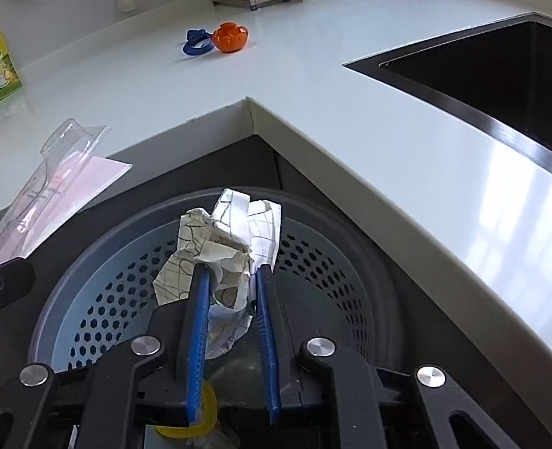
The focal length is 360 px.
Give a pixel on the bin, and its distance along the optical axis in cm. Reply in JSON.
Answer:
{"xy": [101, 312], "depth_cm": 29.8}

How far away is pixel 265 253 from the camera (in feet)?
0.409

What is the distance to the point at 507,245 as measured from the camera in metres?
0.136

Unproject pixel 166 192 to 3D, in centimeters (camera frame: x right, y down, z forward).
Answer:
(-9.8, -2.8, 30.9)

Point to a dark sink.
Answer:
(551, 88)

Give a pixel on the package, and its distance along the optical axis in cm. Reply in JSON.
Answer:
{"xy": [53, 194], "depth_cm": 17.0}

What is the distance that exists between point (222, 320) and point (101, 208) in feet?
0.705

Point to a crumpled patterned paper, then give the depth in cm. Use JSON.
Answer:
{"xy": [229, 240], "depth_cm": 12.3}

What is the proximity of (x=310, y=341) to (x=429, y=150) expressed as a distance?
0.502 feet

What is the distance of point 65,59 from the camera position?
630 mm

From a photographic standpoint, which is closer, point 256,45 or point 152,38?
point 256,45

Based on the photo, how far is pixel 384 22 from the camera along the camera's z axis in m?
0.397

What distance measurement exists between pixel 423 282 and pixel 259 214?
0.097 m

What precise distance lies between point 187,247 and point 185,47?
0.381m

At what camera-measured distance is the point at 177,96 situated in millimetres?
320

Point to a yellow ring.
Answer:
(205, 410)

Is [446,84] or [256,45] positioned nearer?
[446,84]

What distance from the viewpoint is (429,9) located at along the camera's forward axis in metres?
0.437

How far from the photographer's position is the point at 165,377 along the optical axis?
7.2cm

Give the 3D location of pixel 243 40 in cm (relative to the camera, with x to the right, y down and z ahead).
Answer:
(-3.5, -21.6, 38.4)

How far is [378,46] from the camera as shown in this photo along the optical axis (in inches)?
13.02
